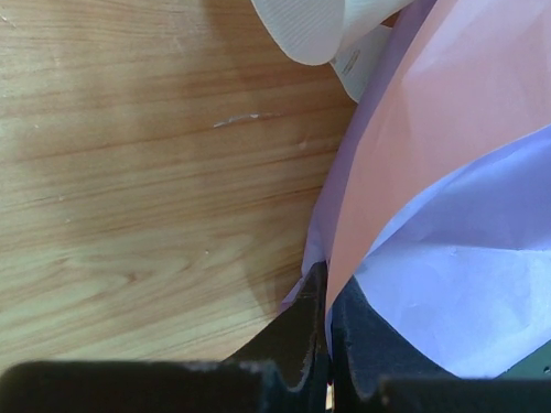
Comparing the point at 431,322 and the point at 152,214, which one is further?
the point at 431,322

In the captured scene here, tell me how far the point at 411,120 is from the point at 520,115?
28 millimetres

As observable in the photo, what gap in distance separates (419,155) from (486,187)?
5.2cm

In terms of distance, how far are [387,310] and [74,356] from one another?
0.093 meters

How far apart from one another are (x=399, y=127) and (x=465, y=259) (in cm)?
6.0

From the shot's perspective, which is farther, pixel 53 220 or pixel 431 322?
pixel 431 322

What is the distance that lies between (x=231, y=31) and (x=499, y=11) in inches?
2.70

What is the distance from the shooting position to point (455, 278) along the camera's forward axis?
15.4 centimetres

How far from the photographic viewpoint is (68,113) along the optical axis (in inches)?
4.63

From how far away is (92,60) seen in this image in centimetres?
11.6

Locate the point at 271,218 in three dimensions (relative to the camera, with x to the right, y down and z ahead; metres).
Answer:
(-0.001, 0.004, 0.146)

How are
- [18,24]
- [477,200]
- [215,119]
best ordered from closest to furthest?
1. [18,24]
2. [215,119]
3. [477,200]

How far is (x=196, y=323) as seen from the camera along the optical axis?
0.149 metres

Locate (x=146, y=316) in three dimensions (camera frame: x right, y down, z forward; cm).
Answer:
(-3.7, 3.2, 14.2)

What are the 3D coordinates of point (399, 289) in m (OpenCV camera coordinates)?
(0.041, 0.027, 0.152)

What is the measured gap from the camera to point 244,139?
13.5cm

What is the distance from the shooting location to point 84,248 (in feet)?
0.424

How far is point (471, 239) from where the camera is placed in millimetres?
151

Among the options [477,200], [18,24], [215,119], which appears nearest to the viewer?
[18,24]

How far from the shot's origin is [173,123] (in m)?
0.127

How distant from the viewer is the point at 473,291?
0.509ft

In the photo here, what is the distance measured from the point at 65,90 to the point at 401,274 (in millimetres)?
107

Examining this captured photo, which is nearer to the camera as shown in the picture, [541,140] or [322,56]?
[322,56]
